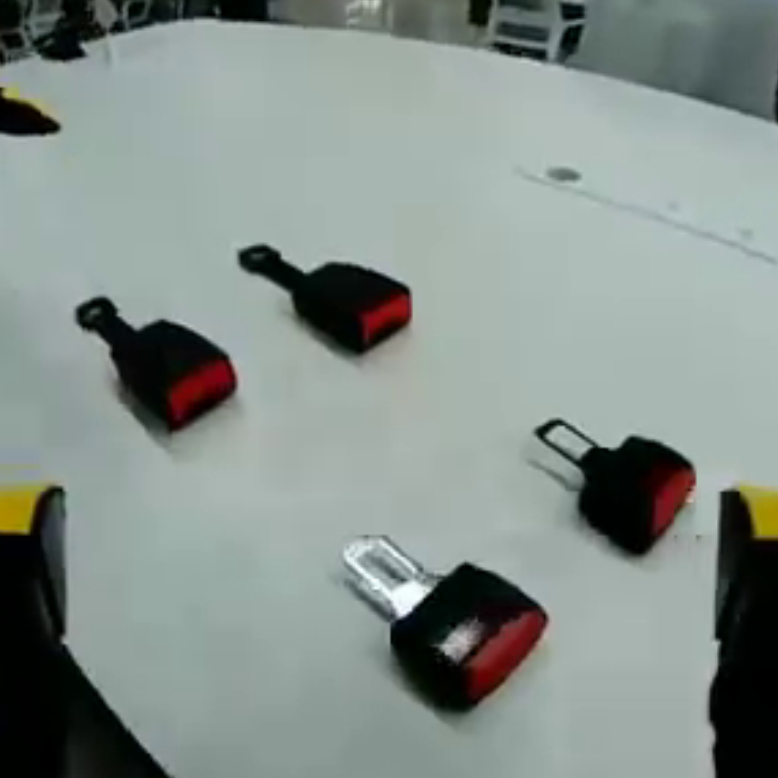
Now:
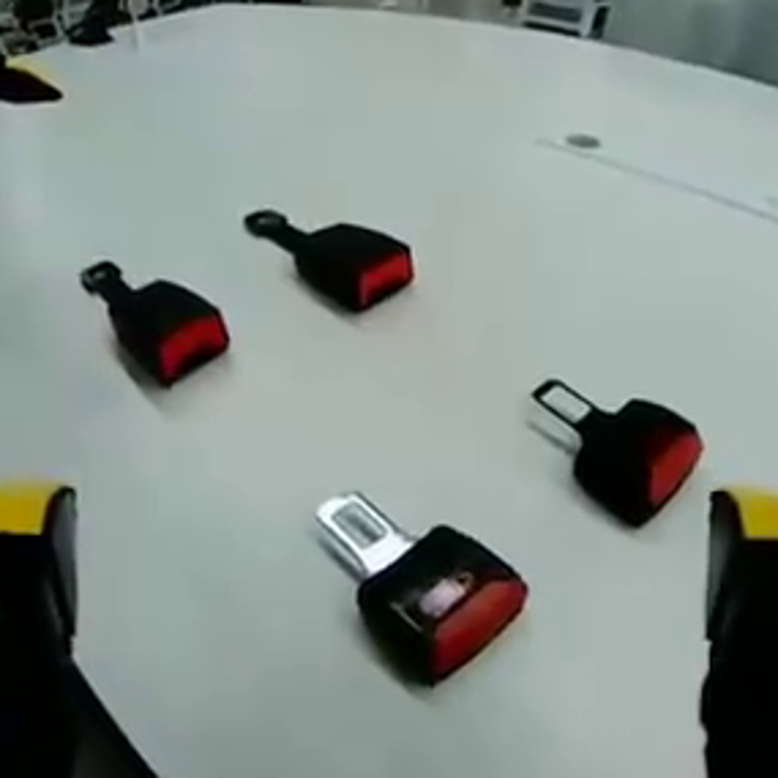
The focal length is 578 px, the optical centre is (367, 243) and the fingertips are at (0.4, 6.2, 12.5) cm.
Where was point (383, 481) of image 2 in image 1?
[400, 523]
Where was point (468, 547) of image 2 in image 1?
[492, 582]
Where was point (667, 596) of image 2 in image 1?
[670, 618]
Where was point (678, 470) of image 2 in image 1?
[676, 503]
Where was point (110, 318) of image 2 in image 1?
[112, 359]
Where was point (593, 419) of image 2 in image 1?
[595, 455]
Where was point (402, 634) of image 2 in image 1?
[435, 668]
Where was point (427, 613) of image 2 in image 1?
[459, 648]
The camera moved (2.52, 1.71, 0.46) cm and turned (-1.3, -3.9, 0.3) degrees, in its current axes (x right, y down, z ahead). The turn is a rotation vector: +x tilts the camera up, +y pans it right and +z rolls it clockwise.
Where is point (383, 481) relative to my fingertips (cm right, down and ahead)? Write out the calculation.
Same point in image 1: (400, 523)
Lens distortion: significant, but it mostly cancels in the depth
With the camera's turn undone = (400, 523) rotated by (1.3, 3.9, -0.3) degrees = (441, 508)
Parallax in x = 441 - 383 = 58 px
Pixels from centre = 441 - 367 = 74 px
Depth = (focal length * move right - pixels from centre * move ahead) / parallax = (578 * 2.52 - 74 * 0.46) / 58 = (1456.56 - 34.04) / 58 = 1422.52 / 58 = 24.5 cm
Right of the camera ~ 0.7 cm
Down from the camera ~ 10.7 cm
Offset = (right, down, depth) - fingertips = (0.7, 10.7, 24.5) - (0.4, 6.2, 12.5) = (0.3, 4.5, 12.0) cm
If I closed now, would that point be between the fingertips? no
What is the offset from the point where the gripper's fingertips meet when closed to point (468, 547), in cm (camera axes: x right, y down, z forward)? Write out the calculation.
Same point in image 1: (492, 582)
Lens distortion: too large to triangulate
Estimated depth ~ 18.5 cm
Right of the camera ~ 3.6 cm
Down from the camera ~ 10.9 cm
Offset = (right, down, depth) - fingertips = (3.6, 10.9, 18.5) - (0.4, 6.2, 12.5) = (3.2, 4.7, 6.0) cm
If I closed now, would that point be between the fingertips? no
